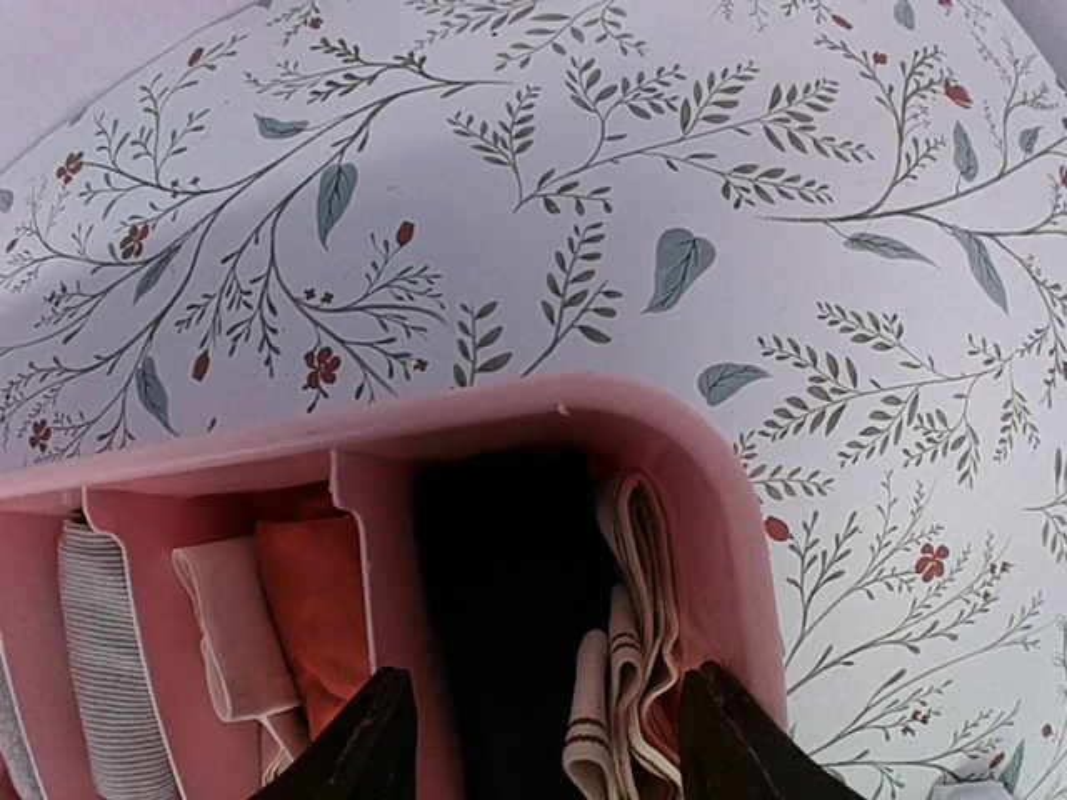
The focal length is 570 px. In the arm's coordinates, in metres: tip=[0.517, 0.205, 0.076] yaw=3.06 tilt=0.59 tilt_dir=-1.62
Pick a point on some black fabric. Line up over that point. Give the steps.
Black fabric: at (517, 565)
Going straight down, the gripper lands at: (545, 655)
Offset right in the picture ≈ -0.006 m
Offset up in the picture ≈ 0.020 m
Picture right, in the arm's axes = (cos(yaw), sin(yaw)) = (cos(3.06), sin(3.06)) = (-0.997, 0.082)
Picture up, in the arm's axes = (-sin(yaw), cos(yaw)) = (-0.082, -0.997)
Move = offset right × picture right + offset up × picture up = -0.006 × (-0.997, 0.082) + 0.020 × (-0.082, -0.997) = (0.004, -0.020) m
New position = tip + move = (0.517, 0.205) + (0.004, -0.020) = (0.521, 0.185) m
Distance to move = √(0.004² + (-0.020)²) = 0.02040 m
Already lined up (within 0.02 m)? 0.02040 ≥ 0.02, so no
